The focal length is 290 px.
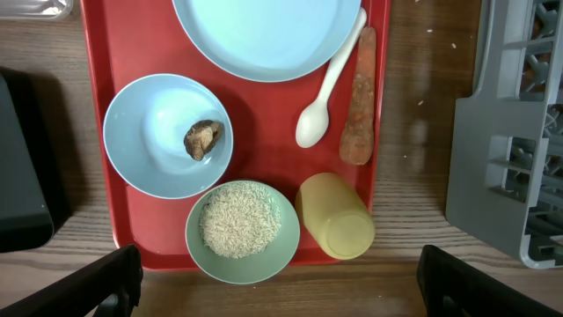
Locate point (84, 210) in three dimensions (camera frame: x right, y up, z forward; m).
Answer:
(-0.227, -0.059, 0.325)

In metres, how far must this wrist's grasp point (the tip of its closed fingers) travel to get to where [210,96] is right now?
0.210

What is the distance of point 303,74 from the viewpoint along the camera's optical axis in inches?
11.49

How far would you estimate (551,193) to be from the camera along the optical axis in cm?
28.0

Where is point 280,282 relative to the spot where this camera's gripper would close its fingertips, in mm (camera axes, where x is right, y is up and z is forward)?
(-2, -127, 278)

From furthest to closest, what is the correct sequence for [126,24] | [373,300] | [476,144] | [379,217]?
[373,300] → [379,217] → [476,144] → [126,24]

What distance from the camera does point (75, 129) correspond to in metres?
0.303

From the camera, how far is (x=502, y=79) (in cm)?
28.1

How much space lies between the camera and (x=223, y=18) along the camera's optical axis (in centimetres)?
28.9

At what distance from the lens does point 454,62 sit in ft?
1.080

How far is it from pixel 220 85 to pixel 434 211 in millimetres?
311

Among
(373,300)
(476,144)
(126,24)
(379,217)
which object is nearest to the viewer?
(126,24)

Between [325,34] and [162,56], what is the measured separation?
0.172m

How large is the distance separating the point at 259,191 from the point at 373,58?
7.51 inches

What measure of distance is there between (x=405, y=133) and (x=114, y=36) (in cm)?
33.6

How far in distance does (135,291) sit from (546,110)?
0.328 meters

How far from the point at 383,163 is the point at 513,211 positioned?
135mm

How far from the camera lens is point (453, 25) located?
0.319 meters

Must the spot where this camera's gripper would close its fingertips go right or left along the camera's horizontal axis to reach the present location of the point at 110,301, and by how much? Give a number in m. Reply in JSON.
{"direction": "left", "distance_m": 0.048}

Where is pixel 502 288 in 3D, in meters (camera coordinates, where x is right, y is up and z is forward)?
(0.051, -0.030, 0.065)

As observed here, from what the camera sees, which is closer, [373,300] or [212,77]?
[212,77]

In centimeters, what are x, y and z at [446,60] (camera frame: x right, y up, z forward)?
(19.0, 11.5, 32.7)

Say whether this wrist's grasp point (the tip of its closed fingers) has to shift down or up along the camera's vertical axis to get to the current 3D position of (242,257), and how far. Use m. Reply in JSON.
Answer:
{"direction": "down", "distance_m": 0.083}

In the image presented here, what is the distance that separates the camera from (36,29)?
27.8 centimetres

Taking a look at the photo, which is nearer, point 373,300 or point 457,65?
point 457,65

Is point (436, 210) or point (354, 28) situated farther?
point (436, 210)

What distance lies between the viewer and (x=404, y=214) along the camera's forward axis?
14.53 inches
